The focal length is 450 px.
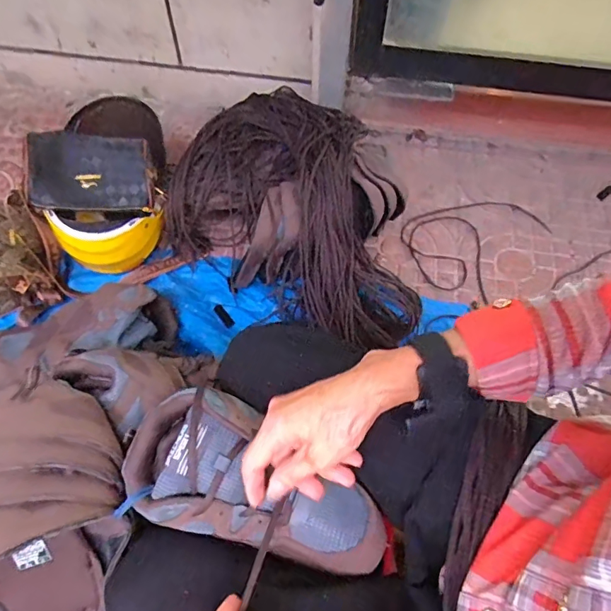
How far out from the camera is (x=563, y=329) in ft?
1.014

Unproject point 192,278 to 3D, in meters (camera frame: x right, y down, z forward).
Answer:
(-0.234, -0.057, 0.945)

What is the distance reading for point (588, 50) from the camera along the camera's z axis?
217.5cm

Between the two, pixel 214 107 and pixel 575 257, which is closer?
pixel 575 257

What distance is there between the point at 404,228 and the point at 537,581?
832 millimetres

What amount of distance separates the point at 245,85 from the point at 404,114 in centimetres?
41.6

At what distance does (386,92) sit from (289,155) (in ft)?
1.512

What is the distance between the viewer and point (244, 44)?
107.8cm

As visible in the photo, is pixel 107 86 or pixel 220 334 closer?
pixel 220 334

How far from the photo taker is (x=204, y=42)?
108.4cm

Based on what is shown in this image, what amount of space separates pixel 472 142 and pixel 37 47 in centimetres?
113.2

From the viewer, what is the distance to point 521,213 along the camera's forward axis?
1067 millimetres

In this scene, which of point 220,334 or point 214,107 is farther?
point 214,107

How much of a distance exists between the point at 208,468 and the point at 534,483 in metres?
0.254

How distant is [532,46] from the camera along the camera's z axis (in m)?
2.120

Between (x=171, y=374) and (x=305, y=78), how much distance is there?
0.891 metres

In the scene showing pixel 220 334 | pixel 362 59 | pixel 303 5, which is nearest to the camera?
pixel 220 334

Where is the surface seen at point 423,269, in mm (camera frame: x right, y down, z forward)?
(254, -78, 975)

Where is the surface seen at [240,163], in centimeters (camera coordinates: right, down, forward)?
(-13.1, -28.5, 91.0)

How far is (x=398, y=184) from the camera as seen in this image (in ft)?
2.871

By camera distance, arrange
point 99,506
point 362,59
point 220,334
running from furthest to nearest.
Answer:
1. point 362,59
2. point 220,334
3. point 99,506

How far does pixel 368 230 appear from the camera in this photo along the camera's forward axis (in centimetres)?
85.1

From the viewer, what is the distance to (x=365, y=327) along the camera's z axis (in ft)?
2.726
